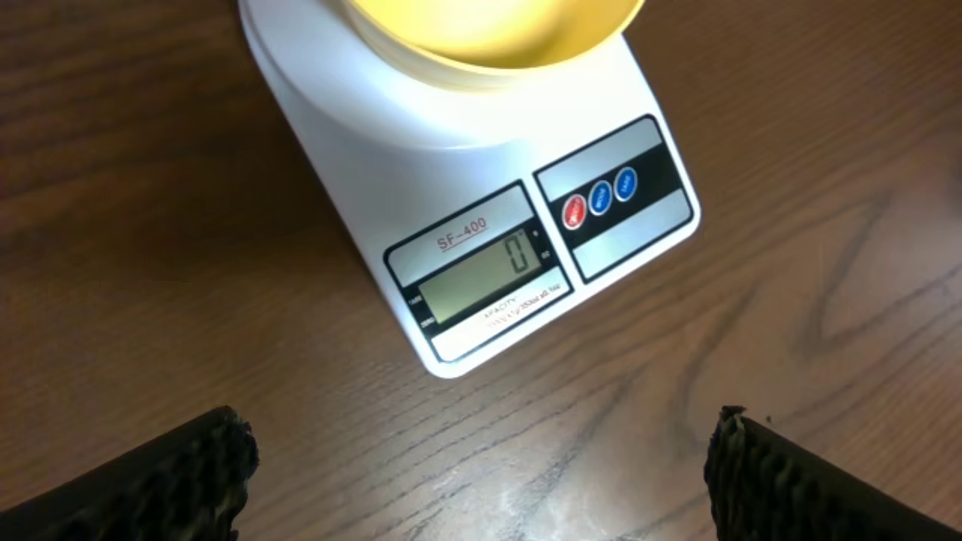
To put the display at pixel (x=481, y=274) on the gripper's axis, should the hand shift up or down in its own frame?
down
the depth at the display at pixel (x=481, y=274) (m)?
0.207 metres
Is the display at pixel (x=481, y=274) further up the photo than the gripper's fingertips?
yes
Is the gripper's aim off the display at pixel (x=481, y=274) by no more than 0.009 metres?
no
